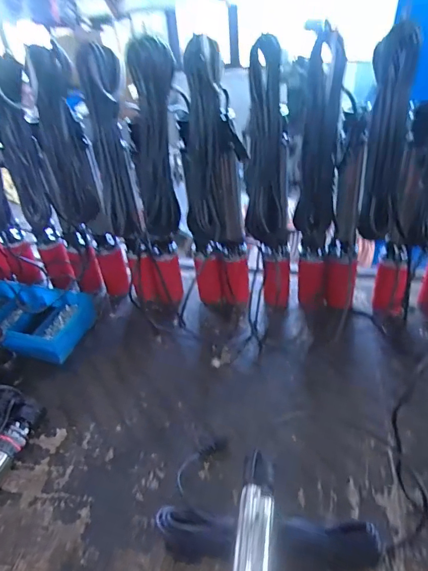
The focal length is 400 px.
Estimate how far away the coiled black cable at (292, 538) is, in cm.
63.2
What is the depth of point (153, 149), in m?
0.708
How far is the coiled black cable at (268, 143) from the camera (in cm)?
71.0
